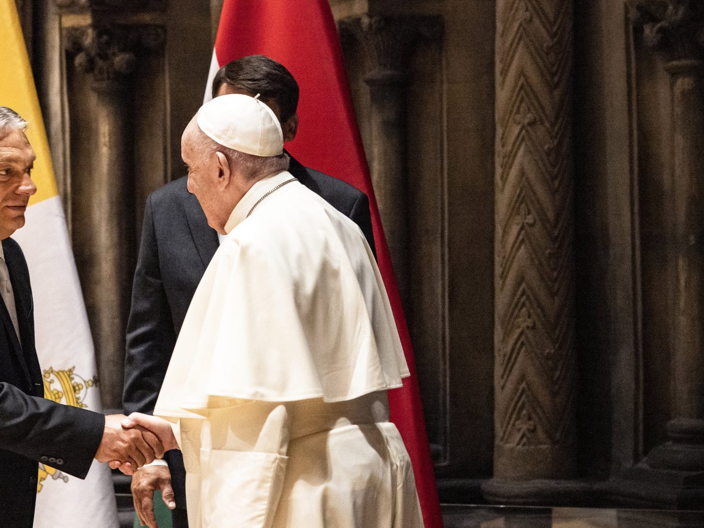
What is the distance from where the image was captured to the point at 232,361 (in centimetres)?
208

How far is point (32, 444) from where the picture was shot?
2.39 meters

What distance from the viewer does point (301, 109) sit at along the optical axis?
3.45m

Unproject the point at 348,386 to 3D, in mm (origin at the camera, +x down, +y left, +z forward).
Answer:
(202, 6, 2180)

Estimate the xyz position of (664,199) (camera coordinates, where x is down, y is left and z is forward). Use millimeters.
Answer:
(-201, -974, 4179)

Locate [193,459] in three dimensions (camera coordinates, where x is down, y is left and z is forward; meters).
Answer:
(0.34, 0.27, 2.27)

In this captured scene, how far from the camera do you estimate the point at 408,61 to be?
4.33 m

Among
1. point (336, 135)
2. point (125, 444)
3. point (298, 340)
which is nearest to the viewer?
point (298, 340)

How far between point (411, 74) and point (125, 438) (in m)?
2.15

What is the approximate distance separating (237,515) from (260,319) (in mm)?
313

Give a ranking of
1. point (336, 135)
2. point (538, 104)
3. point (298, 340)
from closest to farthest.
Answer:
point (298, 340)
point (336, 135)
point (538, 104)

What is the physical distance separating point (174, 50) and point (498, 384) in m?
1.59

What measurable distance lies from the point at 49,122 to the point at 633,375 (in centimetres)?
218

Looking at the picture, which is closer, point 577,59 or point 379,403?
point 379,403

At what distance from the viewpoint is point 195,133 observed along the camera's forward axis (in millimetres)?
2279

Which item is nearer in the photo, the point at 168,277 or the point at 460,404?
the point at 168,277

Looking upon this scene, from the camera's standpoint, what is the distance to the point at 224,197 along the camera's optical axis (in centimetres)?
228

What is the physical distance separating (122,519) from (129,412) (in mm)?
1534

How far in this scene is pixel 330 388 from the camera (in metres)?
2.17

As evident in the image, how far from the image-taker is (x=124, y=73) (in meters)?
4.47

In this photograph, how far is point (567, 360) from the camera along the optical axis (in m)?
4.16

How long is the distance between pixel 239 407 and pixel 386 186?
226 centimetres

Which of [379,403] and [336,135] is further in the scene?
[336,135]
